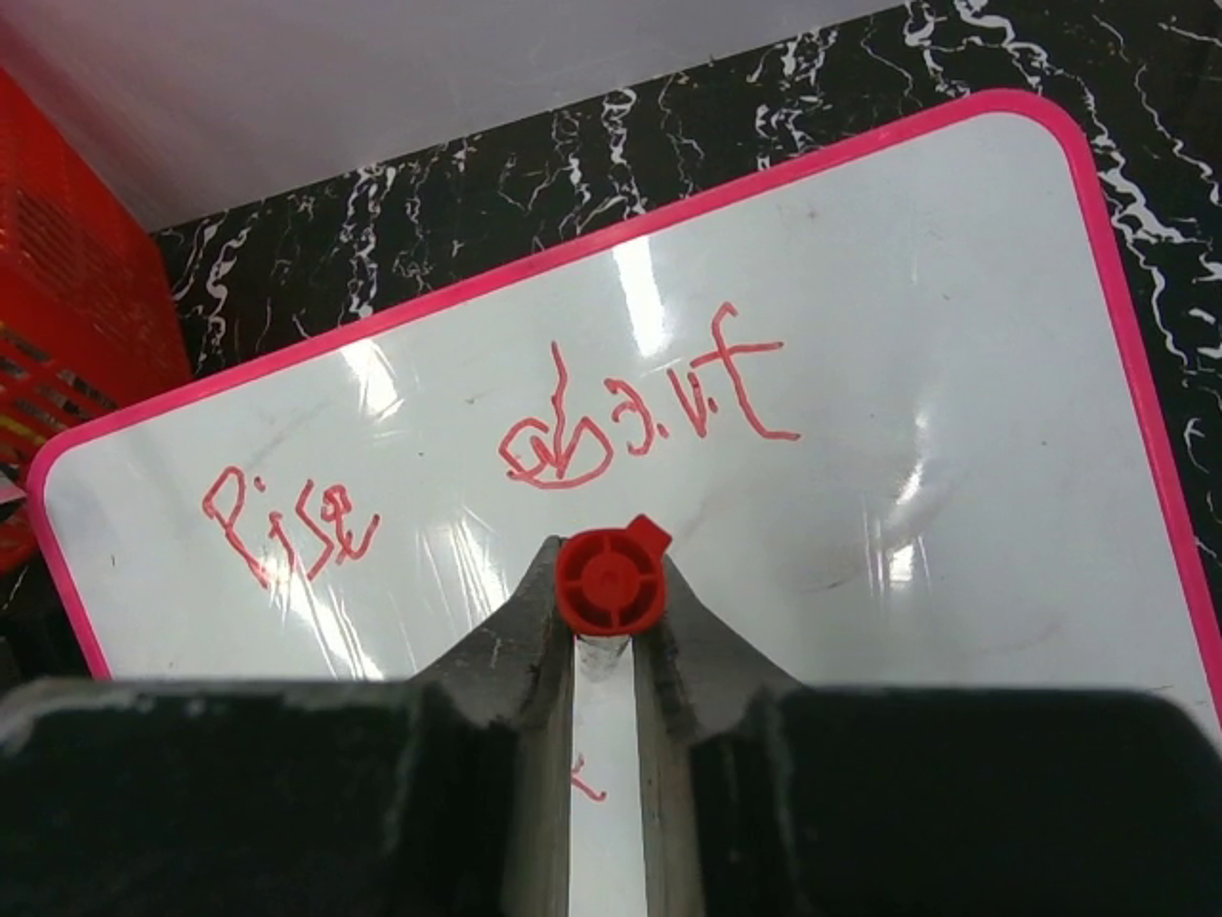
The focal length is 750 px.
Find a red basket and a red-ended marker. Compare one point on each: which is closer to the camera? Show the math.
Red basket: pixel (90, 339), depth ≈ 42.0 cm
Red-ended marker: pixel (608, 568), depth ≈ 10.2 cm
Compare the depths: 10.2 < 42.0
Answer: red-ended marker
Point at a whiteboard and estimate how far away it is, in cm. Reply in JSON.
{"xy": [860, 371], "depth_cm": 21.8}
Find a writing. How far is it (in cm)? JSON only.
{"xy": [569, 453], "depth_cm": 23.4}
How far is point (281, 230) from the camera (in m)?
0.620
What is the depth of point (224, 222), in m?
0.652
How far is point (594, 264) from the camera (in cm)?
22.4
